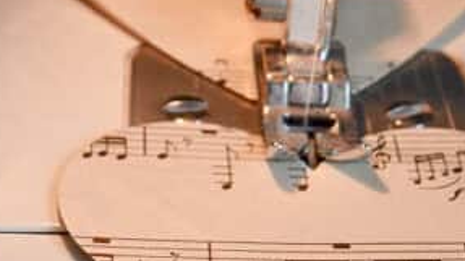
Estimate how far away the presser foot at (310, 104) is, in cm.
26.7
